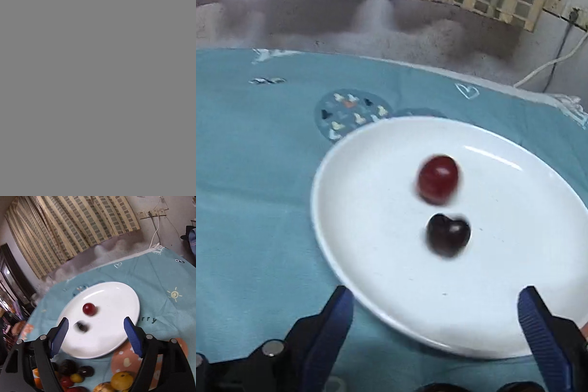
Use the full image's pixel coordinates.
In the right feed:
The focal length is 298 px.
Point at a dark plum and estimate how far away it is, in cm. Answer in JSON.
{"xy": [448, 234], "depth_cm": 21.6}
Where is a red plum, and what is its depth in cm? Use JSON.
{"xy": [438, 178], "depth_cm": 24.7}
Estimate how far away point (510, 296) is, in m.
0.217
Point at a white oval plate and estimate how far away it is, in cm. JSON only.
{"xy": [385, 273], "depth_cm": 20.0}
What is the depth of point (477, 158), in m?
0.319
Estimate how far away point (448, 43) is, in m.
0.892
